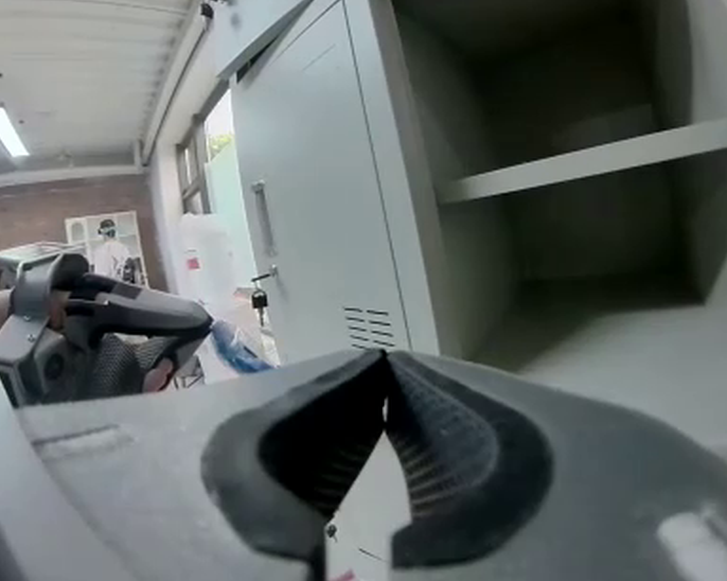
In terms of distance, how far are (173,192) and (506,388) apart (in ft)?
13.435

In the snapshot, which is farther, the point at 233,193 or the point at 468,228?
the point at 233,193

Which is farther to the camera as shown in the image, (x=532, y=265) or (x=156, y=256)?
(x=156, y=256)

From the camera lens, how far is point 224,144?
2260 mm

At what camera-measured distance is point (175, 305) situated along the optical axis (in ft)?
0.667

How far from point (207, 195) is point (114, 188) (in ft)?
5.861

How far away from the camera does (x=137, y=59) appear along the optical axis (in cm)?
164.2

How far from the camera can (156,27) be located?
4.444ft

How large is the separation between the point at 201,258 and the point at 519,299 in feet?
4.558

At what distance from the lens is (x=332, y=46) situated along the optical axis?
8.49 inches

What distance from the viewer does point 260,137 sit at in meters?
0.346

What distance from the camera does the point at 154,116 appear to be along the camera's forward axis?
7.963 ft

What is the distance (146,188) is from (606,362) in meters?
4.654

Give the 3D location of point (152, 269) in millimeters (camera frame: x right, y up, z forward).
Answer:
(-2879, 140, 3495)

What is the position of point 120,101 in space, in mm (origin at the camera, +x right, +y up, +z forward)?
(-2760, 1860, 2156)

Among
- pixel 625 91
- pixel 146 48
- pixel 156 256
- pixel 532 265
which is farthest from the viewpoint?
pixel 156 256

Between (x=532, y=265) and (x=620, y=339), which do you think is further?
(x=532, y=265)

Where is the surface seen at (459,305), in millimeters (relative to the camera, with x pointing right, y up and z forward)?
(103, -19, 306)

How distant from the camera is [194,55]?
154.2 cm

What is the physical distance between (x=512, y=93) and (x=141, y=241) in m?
4.425

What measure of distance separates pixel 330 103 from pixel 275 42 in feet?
0.514

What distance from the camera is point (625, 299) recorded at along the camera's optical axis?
1.145 ft

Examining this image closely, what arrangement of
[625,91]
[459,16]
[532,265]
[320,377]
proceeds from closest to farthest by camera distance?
[320,377], [459,16], [625,91], [532,265]
